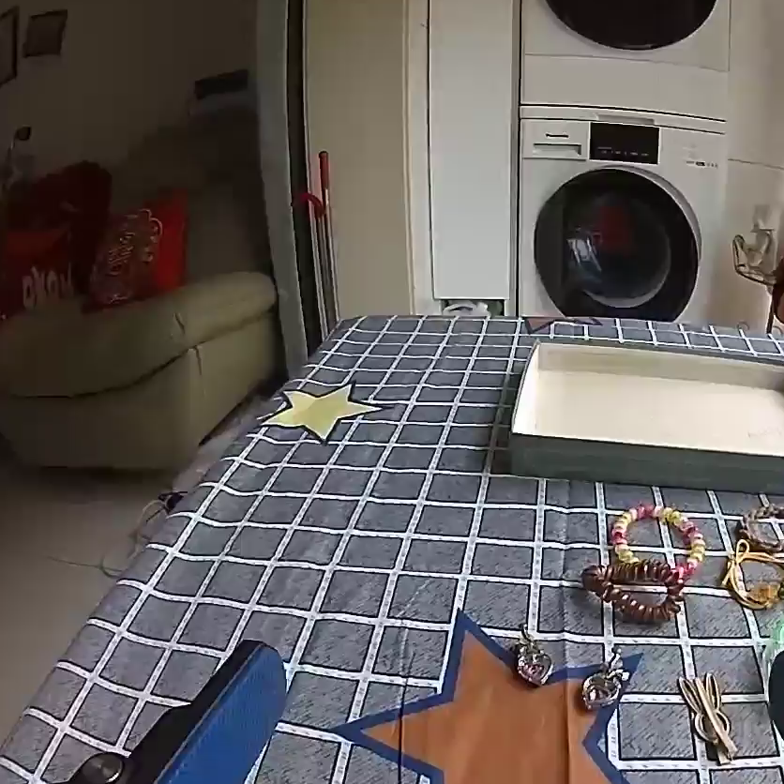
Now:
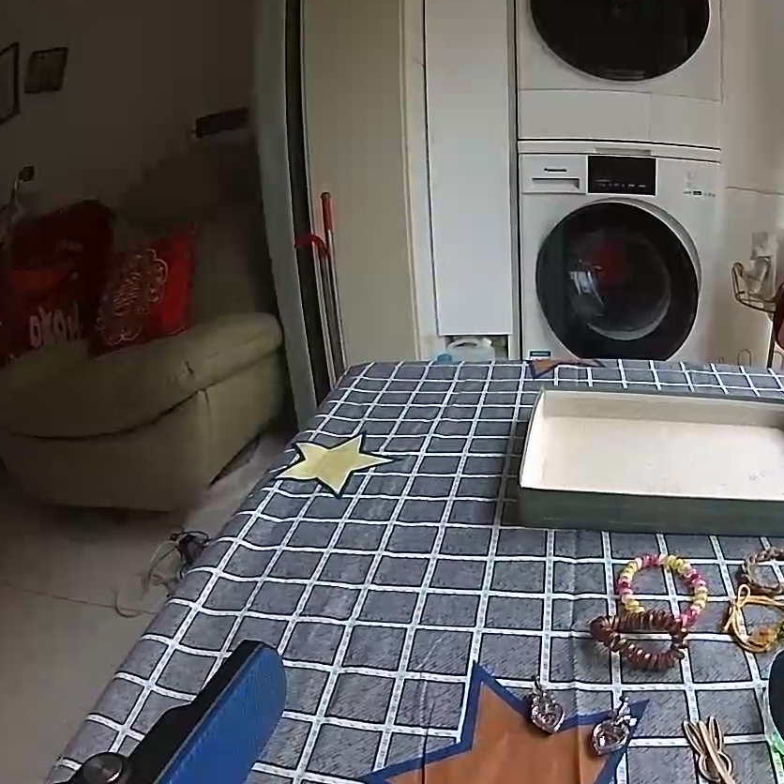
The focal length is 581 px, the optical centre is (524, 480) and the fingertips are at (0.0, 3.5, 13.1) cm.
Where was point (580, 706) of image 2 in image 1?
[569, 658]
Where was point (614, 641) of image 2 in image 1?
[607, 592]
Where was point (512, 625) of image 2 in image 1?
[499, 573]
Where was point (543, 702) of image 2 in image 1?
[530, 653]
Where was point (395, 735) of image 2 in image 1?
[372, 684]
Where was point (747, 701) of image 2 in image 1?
[746, 658]
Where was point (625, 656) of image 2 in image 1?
[618, 607]
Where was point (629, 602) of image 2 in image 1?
[623, 553]
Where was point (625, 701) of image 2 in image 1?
[618, 653]
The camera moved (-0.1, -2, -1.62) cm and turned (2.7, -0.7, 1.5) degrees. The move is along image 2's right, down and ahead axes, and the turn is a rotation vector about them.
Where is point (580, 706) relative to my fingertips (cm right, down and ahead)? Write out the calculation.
Same point in image 1: (569, 658)
Lens distortion: too large to triangulate
Depth: about 31.4 cm
Right of the camera: about 3.2 cm
Down from the camera: about 13.0 cm
From the fingertips = (right, down, depth) - fingertips = (3.2, 13.0, 31.4) - (0.0, 3.5, 13.1) = (3.2, 9.5, 18.3) cm
Between the fingers? no
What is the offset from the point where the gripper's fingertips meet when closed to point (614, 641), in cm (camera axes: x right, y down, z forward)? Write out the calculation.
Same point in image 1: (607, 592)
Lens distortion: too large to triangulate
Depth: about 33.7 cm
Right of the camera: about 5.4 cm
Down from the camera: about 9.7 cm
From the fingertips = (right, down, depth) - fingertips = (5.4, 9.7, 33.7) - (0.0, 3.5, 13.1) = (5.4, 6.2, 20.6) cm
Between the fingers? no
